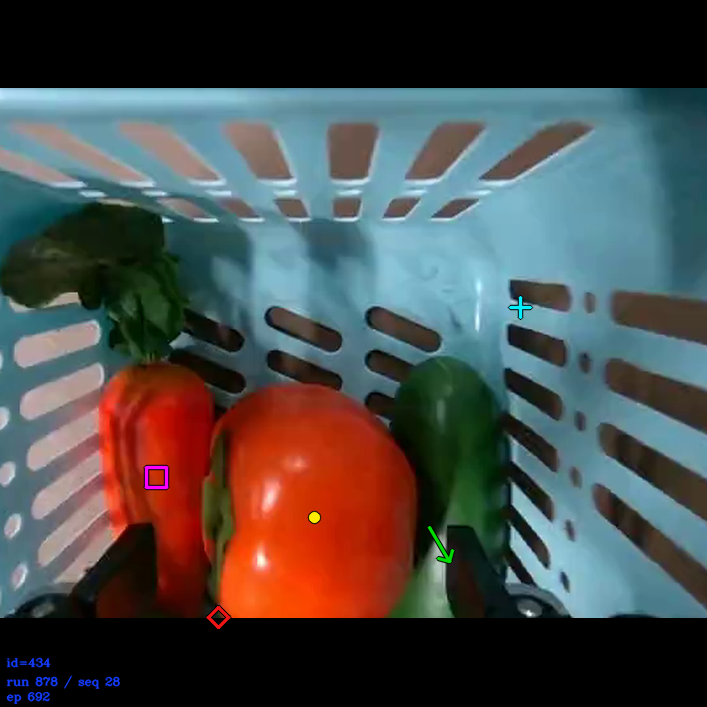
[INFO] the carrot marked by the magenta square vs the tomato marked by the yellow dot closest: The tomato.
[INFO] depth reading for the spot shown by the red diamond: 19.8 centimeters.
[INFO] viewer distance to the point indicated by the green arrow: 13.5 centimeters.
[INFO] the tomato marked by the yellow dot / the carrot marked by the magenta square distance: 6.5 centimeters.
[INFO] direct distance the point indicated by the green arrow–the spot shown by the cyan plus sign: 9.0 centimeters.
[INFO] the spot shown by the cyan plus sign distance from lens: 18.0 centimeters.
